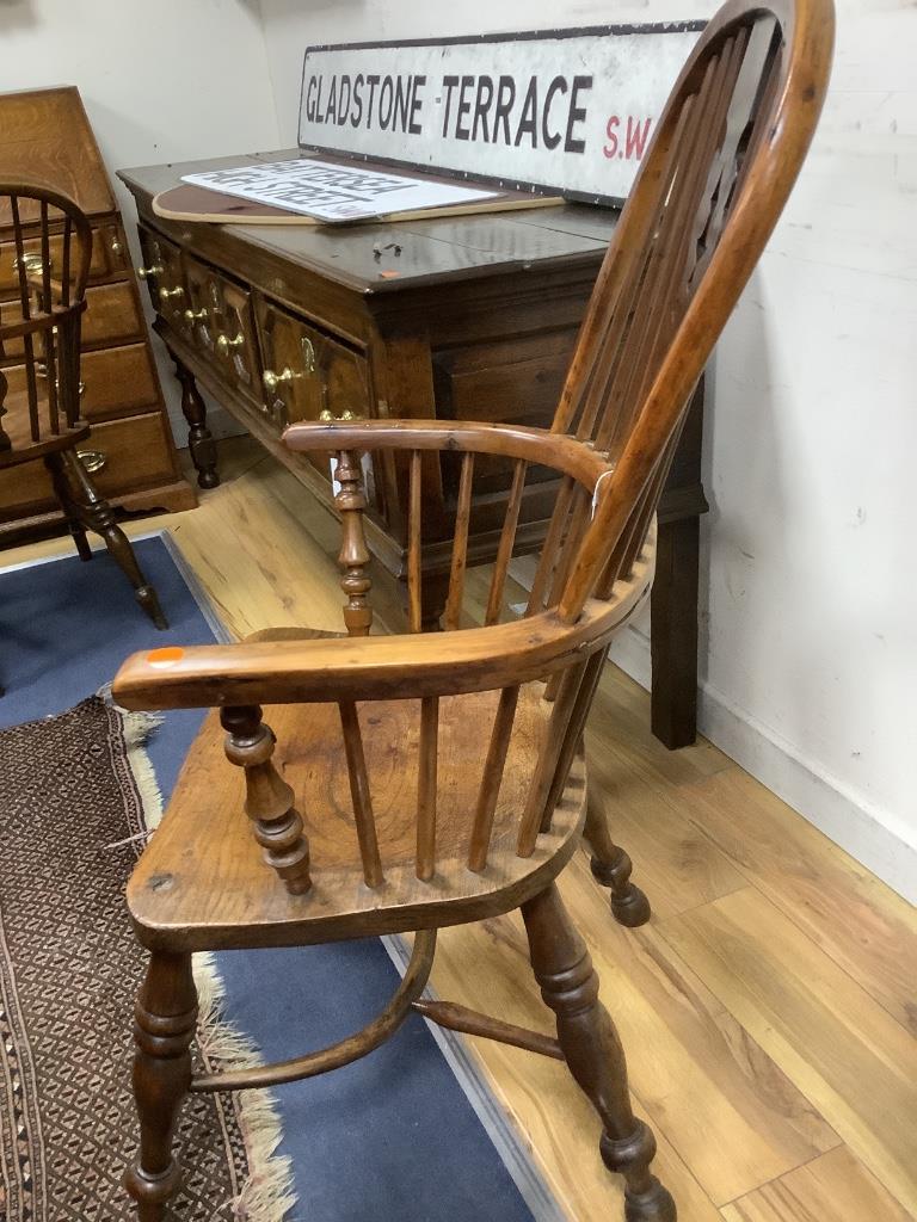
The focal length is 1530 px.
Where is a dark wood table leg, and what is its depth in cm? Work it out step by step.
Location: (679, 588)
Edge pixels: (669, 746), (702, 378)
Apparent size = √((702 − 669)² + (746 − 378)²) = 369 px
Real size ≈ 54.7 cm
Depth = focal length × real size ÷ apparent size = 1530 × 54.7 ÷ 369 = 226.8 cm
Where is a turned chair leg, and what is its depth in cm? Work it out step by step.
Location: (108, 531)
Edge pixels: (60, 454), (165, 627)
Apparent size = √((165 − 60)² + (627 − 454)²) = 202 px
Real size ≈ 39.5 cm
Depth = focal length × real size ÷ apparent size = 1530 × 39.5 ÷ 202 = 299.2 cm
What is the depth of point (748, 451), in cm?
214.5
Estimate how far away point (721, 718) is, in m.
2.38
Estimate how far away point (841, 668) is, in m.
2.10
